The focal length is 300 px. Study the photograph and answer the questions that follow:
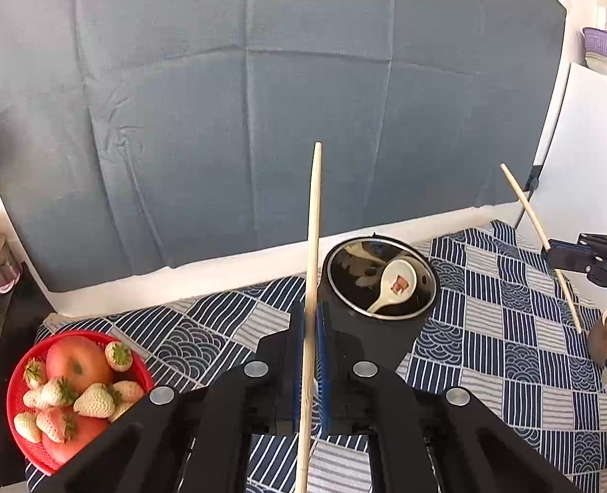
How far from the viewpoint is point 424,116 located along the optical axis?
0.438 m

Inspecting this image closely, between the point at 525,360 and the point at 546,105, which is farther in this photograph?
the point at 546,105

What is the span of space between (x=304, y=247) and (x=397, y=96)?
0.292 metres

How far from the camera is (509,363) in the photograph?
34.5 centimetres

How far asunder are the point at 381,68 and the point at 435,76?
0.370 ft

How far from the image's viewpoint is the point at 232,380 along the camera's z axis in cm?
7.6

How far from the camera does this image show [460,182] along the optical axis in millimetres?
581

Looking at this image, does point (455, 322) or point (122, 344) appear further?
point (455, 322)

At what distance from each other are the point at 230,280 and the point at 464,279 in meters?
0.400

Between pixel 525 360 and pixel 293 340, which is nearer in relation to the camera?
pixel 293 340

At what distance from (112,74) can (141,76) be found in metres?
0.036

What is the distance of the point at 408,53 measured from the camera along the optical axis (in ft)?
1.170

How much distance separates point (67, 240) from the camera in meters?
0.342

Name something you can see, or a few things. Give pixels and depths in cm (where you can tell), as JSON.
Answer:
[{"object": "thin wooden chopstick", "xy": [312, 289], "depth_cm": 13.2}, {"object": "black holder cup", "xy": [391, 337], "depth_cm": 22.8}, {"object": "white spoon", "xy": [394, 285], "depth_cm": 29.9}, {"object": "pale wooden chopstick", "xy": [311, 328]}]

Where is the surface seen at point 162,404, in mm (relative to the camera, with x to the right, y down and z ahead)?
(-37, 42, 65)

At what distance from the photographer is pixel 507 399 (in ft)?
0.985

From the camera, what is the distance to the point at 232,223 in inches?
17.34

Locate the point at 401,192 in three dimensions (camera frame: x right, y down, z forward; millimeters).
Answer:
(181, -98, 532)
